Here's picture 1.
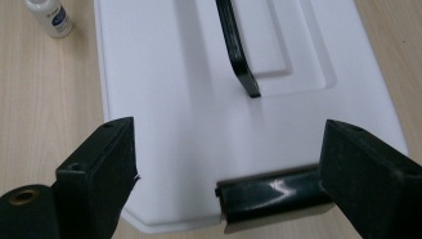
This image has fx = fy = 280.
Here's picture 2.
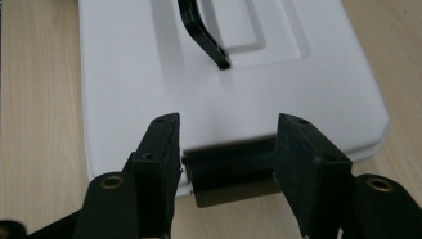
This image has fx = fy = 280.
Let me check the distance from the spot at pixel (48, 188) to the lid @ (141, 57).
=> 20.2 cm.
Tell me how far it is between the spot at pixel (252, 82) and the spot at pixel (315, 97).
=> 3.7 cm.
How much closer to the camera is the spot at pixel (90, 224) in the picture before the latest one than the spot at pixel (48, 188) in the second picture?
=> 21.8 cm.
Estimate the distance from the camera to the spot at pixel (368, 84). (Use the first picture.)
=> 18.1 cm.
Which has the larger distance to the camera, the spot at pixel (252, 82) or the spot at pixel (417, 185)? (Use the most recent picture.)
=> The spot at pixel (417, 185).
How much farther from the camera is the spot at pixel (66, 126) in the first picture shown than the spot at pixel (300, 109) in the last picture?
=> 13.0 cm.
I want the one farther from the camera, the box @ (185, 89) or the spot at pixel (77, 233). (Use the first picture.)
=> The box @ (185, 89).
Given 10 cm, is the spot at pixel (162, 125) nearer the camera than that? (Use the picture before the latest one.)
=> Nope.
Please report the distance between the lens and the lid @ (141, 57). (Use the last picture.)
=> 17.2 cm.
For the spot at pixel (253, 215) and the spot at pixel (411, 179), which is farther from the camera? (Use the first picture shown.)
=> The spot at pixel (253, 215).
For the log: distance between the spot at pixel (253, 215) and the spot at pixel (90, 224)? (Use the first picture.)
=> 10.0 cm.
